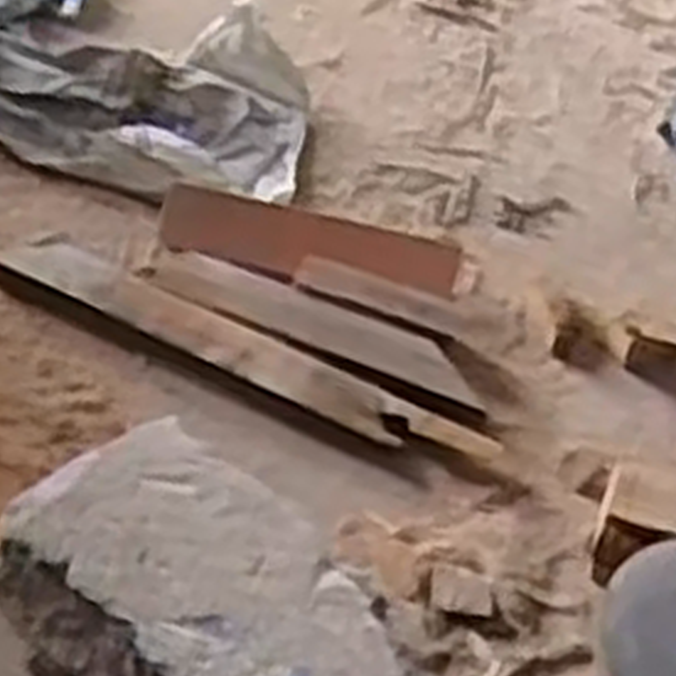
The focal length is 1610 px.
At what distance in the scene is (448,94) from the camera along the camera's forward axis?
104.9 cm

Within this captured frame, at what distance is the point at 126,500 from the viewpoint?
29.88 inches

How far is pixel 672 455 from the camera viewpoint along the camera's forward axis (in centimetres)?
90.1

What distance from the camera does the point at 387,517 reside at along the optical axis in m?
0.86

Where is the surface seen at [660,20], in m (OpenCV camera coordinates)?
(0.215, -0.213, 1.113)

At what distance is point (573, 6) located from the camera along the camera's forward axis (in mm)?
1110

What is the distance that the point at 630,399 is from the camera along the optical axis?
91.7 centimetres

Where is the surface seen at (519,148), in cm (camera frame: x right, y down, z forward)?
(11.3, -11.8, 102.9)

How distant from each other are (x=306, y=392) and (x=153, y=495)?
144mm

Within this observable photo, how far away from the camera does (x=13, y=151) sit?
98.8 centimetres

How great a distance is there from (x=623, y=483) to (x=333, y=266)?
205mm

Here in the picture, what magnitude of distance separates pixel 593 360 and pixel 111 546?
1.077 ft

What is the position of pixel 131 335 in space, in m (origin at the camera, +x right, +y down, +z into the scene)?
(-0.116, -0.001, 0.896)

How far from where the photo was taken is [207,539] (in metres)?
0.75

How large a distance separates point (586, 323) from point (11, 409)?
1.104ft

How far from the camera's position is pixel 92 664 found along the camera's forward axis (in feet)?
2.50
